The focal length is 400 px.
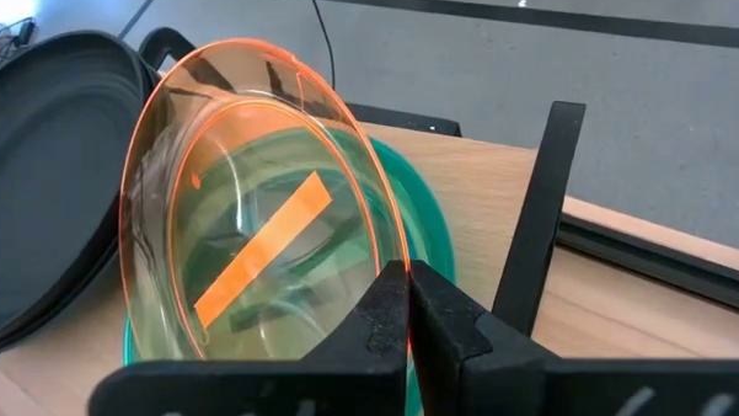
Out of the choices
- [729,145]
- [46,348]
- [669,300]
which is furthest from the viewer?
[729,145]

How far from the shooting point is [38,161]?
251 mm

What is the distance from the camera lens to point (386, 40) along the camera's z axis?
1.66 meters

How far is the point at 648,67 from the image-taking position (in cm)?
123.9

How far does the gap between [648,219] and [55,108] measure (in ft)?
4.15

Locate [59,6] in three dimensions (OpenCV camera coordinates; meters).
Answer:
(-2.173, -1.411, 2.771)

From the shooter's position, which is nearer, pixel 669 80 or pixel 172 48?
pixel 172 48

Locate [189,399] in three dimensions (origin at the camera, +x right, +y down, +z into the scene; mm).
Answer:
(-16, 17, 35)

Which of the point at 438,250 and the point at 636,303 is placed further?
the point at 636,303

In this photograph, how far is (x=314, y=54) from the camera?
176.3cm

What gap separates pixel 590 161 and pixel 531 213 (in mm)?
1222

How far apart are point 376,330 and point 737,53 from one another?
162.9 centimetres

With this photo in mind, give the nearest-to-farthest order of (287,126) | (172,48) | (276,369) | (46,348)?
(276,369), (287,126), (46,348), (172,48)

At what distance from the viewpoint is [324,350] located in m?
0.06

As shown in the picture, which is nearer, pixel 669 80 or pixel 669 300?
pixel 669 300

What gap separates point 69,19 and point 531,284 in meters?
3.52

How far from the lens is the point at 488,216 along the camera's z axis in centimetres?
16.6

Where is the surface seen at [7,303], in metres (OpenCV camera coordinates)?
(-0.188, 0.050, 0.206)

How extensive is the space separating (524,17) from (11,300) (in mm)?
1663

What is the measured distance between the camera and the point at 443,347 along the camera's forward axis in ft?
0.23

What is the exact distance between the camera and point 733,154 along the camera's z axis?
106.5cm

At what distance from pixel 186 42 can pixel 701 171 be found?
1283mm

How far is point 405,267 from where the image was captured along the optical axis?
0.323 feet
